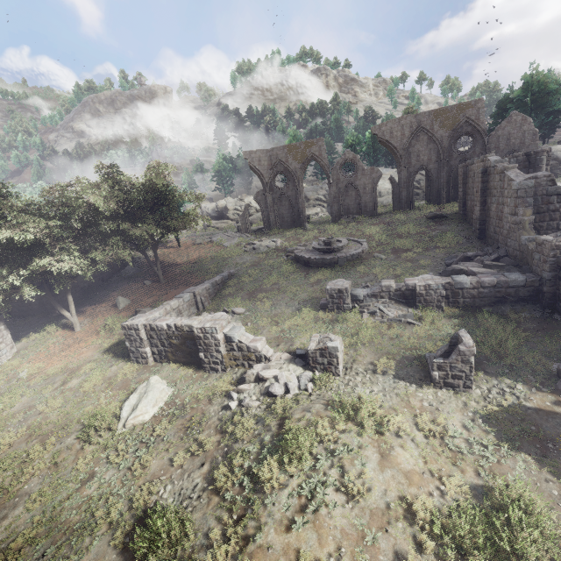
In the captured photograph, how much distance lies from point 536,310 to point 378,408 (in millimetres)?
9576

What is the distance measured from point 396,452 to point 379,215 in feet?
98.1

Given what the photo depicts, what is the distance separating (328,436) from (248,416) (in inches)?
122

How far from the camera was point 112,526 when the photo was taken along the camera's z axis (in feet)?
26.6

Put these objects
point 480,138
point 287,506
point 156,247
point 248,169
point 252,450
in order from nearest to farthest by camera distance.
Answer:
point 287,506
point 252,450
point 156,247
point 480,138
point 248,169

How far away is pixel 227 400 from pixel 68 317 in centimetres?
1470

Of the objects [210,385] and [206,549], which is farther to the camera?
[210,385]

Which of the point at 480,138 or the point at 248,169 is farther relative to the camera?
the point at 248,169

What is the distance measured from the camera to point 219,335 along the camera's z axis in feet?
42.3

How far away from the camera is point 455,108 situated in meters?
28.3

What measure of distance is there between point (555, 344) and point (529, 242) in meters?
6.43

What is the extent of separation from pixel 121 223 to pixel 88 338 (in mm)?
8761

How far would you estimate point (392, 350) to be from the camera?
12.5m

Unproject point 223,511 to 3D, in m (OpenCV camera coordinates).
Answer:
(-1.51, 6.08, 7.38)

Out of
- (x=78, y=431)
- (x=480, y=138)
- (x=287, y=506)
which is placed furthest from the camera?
(x=480, y=138)

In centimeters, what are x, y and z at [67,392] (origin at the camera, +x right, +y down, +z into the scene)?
(-1073, 562, 1410)

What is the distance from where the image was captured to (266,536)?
646 cm

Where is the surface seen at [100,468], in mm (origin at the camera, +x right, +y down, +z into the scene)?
(-6467, 6750, 10070)

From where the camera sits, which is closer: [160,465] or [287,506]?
[287,506]

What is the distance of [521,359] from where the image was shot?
10820 mm

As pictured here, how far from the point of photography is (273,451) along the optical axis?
845 cm

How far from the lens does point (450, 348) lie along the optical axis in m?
10.8

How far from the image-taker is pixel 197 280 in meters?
24.4
